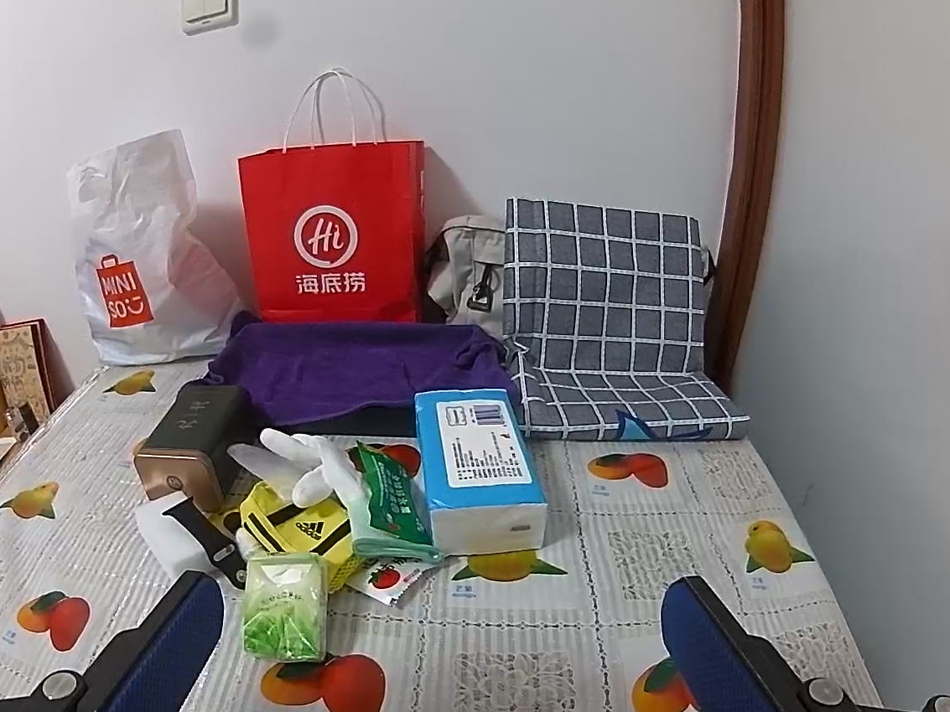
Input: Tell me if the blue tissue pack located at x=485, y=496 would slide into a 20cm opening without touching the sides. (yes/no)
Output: Yes.
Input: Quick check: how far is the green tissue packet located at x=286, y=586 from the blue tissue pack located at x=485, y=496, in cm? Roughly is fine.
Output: 16cm.
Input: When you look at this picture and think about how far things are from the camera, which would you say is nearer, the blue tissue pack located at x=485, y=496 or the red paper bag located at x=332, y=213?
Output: The blue tissue pack.
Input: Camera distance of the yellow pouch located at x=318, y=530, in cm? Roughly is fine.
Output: 40cm.
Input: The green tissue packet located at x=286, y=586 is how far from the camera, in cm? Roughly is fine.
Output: 32cm.
